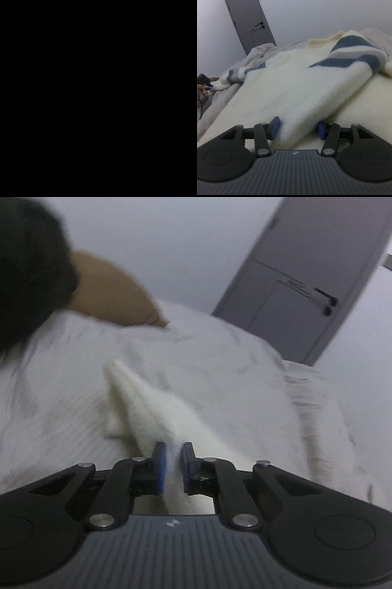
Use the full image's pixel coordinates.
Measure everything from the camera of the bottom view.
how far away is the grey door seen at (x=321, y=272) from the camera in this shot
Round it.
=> about 1.2 m
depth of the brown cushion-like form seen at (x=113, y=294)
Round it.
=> about 0.4 m
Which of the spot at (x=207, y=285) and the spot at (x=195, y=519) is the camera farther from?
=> the spot at (x=207, y=285)
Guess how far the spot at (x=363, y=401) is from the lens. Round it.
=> about 1.0 m
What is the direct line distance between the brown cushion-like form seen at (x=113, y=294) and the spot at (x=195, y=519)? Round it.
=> about 0.4 m
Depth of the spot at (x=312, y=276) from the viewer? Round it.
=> about 1.3 m
